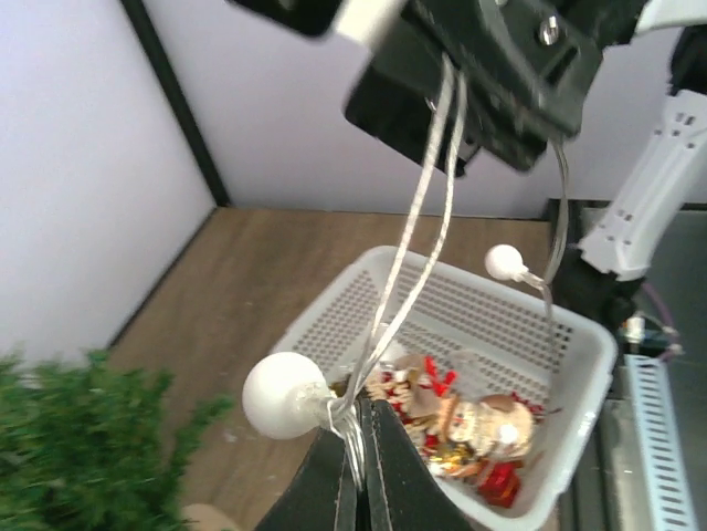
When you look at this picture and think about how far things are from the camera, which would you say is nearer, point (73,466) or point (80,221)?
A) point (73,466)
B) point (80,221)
A
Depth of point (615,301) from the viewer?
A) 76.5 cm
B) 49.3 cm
B
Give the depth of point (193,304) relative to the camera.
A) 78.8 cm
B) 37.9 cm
A
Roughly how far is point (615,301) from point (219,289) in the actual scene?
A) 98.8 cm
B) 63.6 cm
B
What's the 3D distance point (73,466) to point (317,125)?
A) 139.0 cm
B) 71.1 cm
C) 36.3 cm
B
